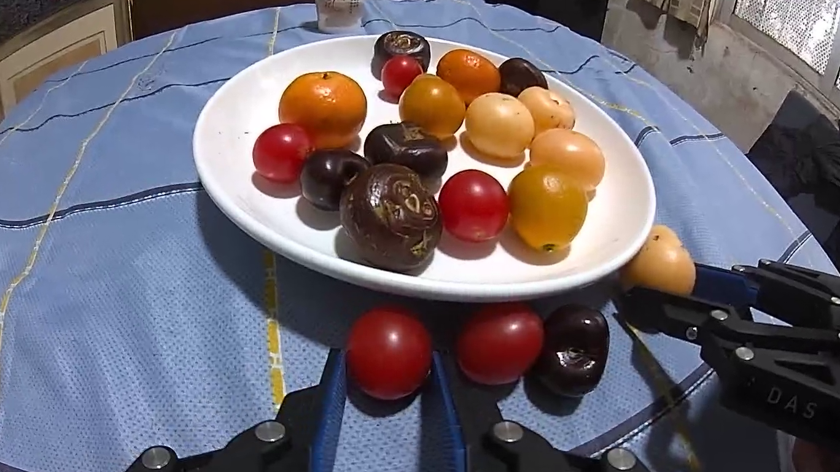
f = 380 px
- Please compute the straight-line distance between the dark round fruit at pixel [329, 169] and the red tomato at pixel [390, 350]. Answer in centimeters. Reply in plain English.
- Somewhere around 7.8 cm.
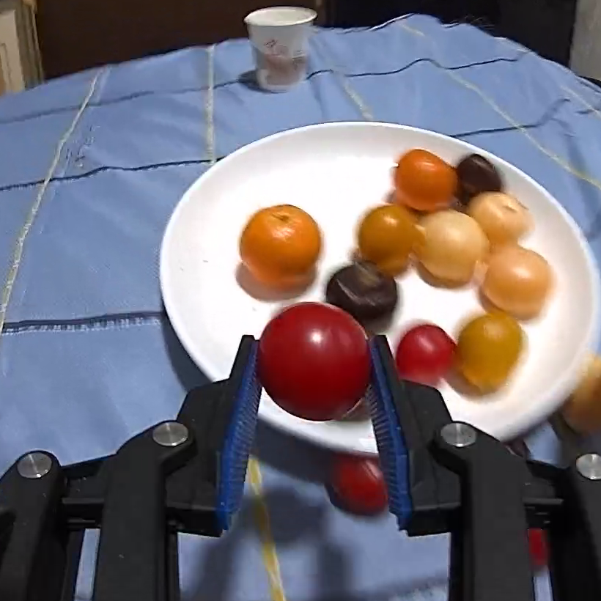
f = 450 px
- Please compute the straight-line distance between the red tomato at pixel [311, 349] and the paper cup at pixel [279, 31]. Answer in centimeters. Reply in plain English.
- Somewhere around 40.4 cm.
